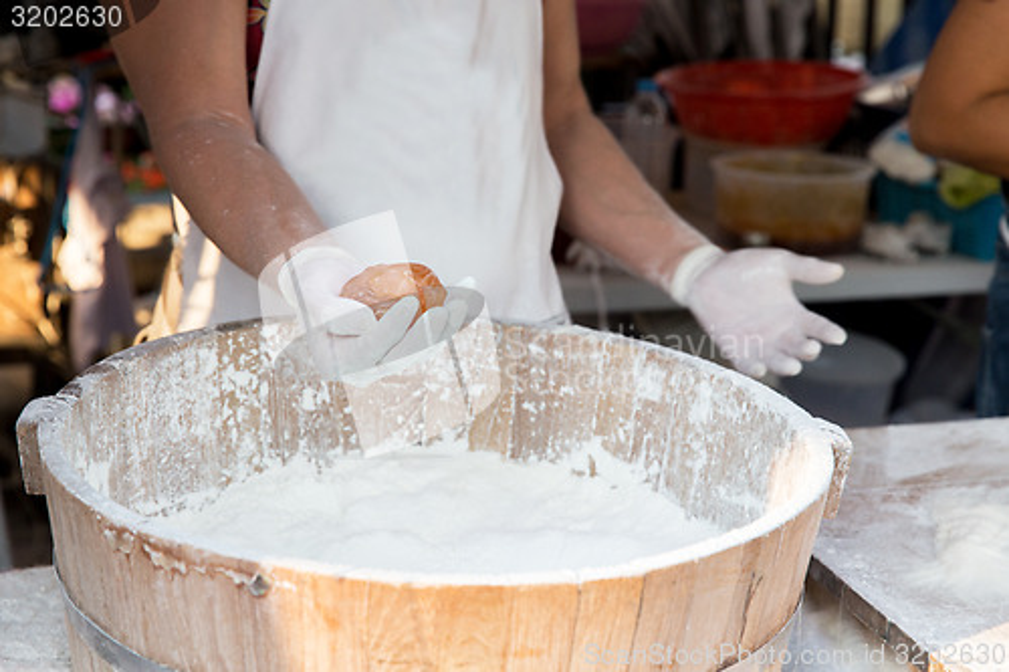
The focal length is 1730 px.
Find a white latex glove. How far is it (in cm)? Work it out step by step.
Pixel: (757, 305)
Opposite edges: (679, 267), (840, 344)
Apparent span = √((840 − 679)² + (344 − 267)²) = 178 px
Physical span ≈ 18.7 cm
Distance = focal length × physical span ÷ apparent span = 1730 × 18.7 ÷ 178 = 181.7 cm
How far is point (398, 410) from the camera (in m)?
1.664
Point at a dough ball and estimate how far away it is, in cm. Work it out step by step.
Pixel: (394, 287)
Opposite edges: (344, 287), (442, 287)
Apparent span = 442 − 344 = 98 px
Physical span ≈ 8.5 cm
Distance = focal length × physical span ÷ apparent span = 1730 × 8.5 ÷ 98 = 150.1 cm
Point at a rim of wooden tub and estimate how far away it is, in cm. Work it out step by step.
Pixel: (255, 564)
Opposite edges: (25, 479), (836, 491)
Apparent span = √((836 − 25)² + (491 − 479)²) = 811 px
Physical span ≈ 59.3 cm
Distance = focal length × physical span ÷ apparent span = 1730 × 59.3 ÷ 811 = 126.5 cm
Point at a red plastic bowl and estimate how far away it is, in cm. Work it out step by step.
Pixel: (761, 99)
Opposite edges: (668, 95), (852, 101)
Apparent span = √((852 − 668)² + (101 − 95)²) = 184 px
Physical span ≈ 33.9 cm
Distance = focal length × physical span ÷ apparent span = 1730 × 33.9 ÷ 184 = 318.7 cm
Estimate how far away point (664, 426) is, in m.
1.565
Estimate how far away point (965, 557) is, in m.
1.552
